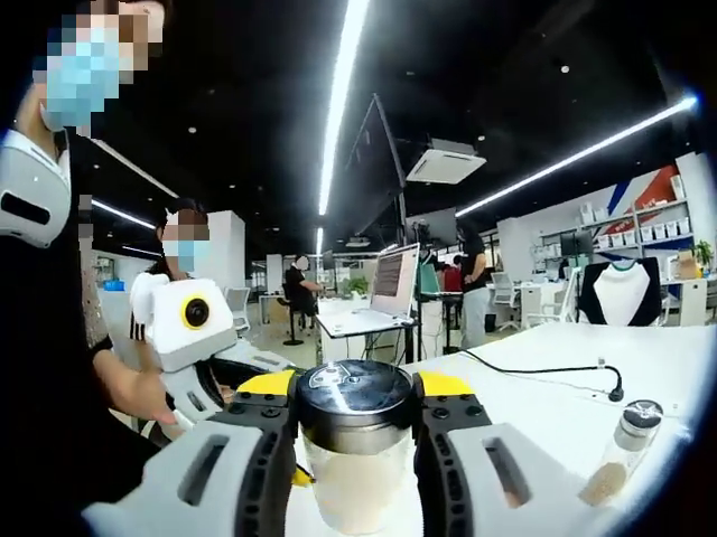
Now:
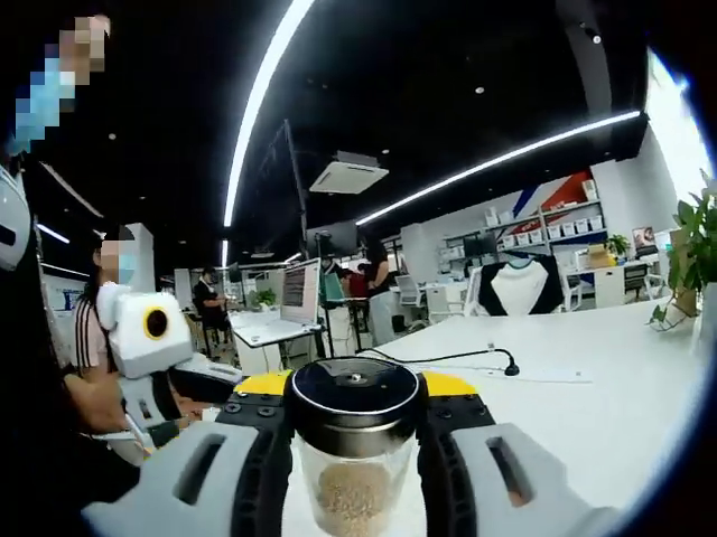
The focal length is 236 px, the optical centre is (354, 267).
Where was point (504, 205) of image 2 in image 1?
[599, 200]
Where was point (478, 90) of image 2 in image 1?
[564, 69]
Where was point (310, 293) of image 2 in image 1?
[406, 283]
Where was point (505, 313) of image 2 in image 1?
[605, 322]
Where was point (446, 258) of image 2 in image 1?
[541, 257]
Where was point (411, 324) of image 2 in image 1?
[502, 325]
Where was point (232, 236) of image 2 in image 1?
[326, 224]
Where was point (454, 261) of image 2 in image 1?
[549, 260]
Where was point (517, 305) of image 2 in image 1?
[617, 314]
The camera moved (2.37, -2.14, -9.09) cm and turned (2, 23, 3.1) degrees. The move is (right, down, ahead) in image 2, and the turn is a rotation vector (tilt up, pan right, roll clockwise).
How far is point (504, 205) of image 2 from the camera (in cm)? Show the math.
Same point in image 1: (599, 200)
Lens distortion: too large to triangulate
Depth by eye ≈ 451.8 cm
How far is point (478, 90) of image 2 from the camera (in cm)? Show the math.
Same point in image 1: (564, 69)
Lens distortion: too large to triangulate
Depth by eye ≈ 152.5 cm
